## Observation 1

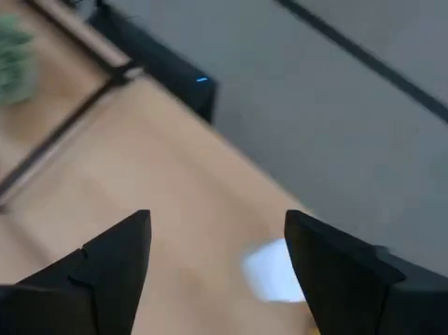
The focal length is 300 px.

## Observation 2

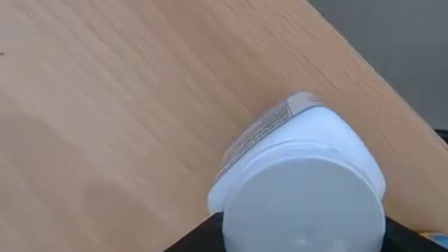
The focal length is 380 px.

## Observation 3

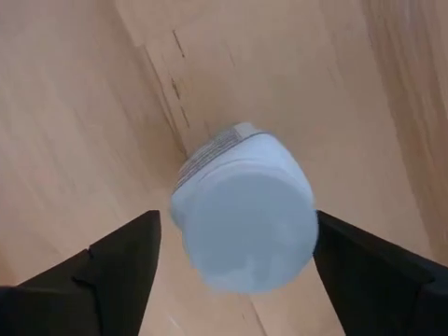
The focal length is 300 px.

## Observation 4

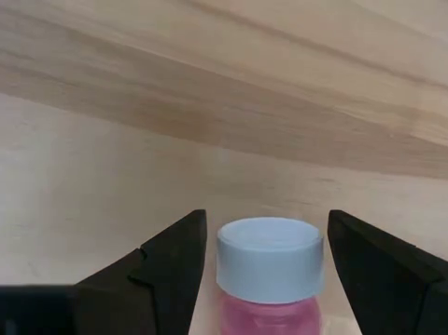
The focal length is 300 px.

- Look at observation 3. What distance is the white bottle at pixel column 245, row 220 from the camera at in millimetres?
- 88 millimeters
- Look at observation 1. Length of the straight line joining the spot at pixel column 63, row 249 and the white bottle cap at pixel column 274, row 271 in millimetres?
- 202 millimeters
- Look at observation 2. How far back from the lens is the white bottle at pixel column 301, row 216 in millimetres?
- 87 millimeters
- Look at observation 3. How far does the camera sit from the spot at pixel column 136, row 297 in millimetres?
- 80 millimeters
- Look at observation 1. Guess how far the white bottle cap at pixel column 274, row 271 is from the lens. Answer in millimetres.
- 290 millimeters
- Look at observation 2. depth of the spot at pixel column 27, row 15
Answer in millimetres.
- 174 millimeters
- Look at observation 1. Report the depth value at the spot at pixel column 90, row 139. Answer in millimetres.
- 303 millimeters
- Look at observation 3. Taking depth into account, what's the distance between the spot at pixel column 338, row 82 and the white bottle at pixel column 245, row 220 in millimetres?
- 110 millimeters
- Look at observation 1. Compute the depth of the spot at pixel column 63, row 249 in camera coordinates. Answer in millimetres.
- 275 millimeters
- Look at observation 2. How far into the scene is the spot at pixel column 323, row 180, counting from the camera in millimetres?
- 85 millimeters
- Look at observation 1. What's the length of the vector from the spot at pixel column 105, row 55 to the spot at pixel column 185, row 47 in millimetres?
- 998 millimeters
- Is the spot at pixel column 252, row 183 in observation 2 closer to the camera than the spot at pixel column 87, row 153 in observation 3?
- yes
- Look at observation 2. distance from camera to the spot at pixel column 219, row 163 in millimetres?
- 175 millimeters
